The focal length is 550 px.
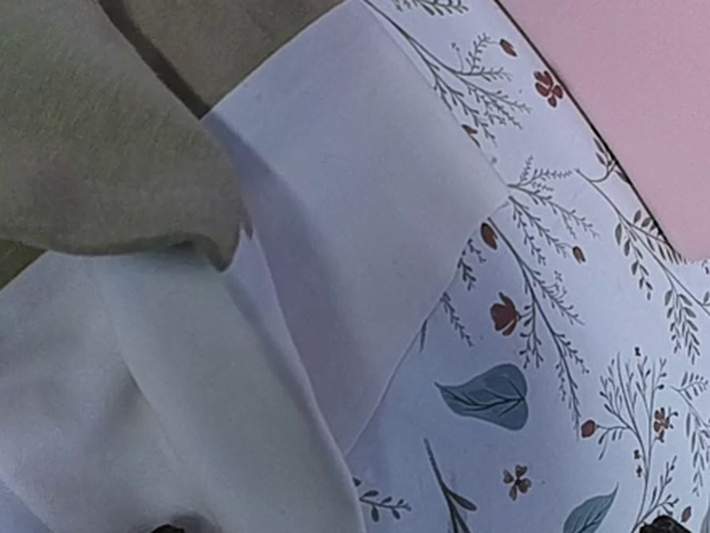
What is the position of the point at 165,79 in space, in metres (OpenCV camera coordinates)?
(-0.043, -0.042, 0.114)

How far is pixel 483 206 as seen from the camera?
164 millimetres

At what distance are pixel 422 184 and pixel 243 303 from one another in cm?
6.7

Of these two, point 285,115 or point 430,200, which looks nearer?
point 285,115

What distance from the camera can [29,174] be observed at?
0.089m

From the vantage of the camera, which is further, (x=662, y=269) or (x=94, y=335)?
(x=662, y=269)

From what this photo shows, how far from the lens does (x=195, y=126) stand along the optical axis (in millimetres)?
112

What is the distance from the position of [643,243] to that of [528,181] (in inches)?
2.84

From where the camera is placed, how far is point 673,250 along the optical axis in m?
0.224

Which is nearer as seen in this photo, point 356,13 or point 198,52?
point 198,52

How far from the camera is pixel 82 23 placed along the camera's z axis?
9.7cm

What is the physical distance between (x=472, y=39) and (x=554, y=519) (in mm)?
165

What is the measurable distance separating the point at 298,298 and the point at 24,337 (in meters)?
0.061

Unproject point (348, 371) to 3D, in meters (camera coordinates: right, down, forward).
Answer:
(-0.002, 0.025, 0.128)

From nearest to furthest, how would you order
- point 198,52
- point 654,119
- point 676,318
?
point 198,52 → point 654,119 → point 676,318

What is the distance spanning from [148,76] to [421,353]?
3.68 inches

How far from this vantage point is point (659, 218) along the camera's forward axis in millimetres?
213

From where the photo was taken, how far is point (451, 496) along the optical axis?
0.133 meters

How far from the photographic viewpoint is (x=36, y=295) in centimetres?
9.3

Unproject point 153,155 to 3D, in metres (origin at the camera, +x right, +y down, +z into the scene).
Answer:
(-0.040, -0.022, 0.102)

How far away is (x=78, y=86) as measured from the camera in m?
0.094

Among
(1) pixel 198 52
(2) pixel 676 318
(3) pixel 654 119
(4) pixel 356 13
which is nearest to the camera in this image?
(1) pixel 198 52

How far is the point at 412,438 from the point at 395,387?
0.046ft
